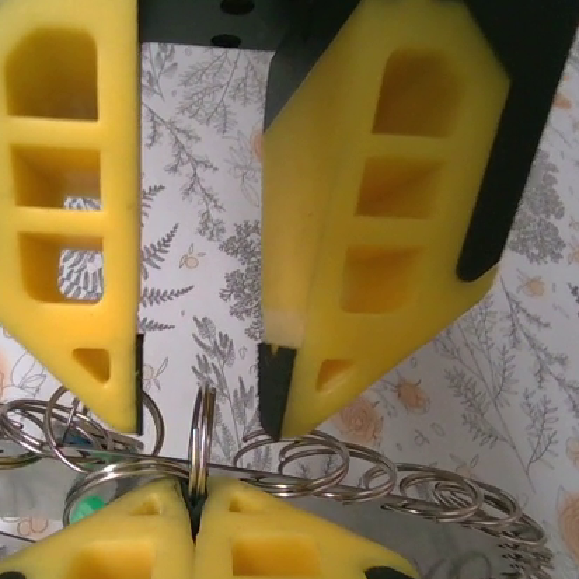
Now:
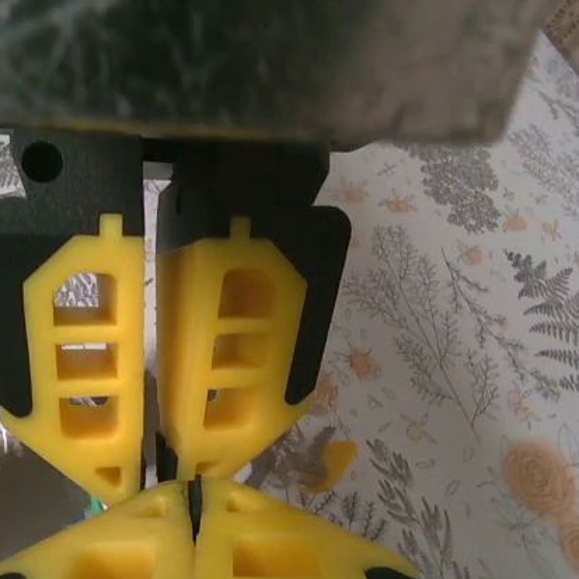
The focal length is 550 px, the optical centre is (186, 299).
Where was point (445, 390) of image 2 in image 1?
[498, 431]
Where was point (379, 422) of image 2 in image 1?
[425, 460]
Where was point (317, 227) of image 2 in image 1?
moved
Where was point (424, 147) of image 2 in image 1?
hidden
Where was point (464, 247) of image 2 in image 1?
[525, 277]
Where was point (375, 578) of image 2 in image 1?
on the gripper
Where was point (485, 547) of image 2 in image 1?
out of view
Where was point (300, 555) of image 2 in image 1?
on the gripper
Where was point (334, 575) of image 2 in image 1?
on the gripper
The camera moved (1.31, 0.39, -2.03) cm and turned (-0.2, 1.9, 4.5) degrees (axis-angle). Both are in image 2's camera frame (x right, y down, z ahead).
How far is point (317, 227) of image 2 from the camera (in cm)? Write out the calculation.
Match in image 1: it moved, so can't triangulate
Depth by eye ~ 9.6 cm
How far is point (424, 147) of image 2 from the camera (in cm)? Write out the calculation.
Match in image 1: hidden, so can't triangulate
Depth by eye ~ 43.6 cm
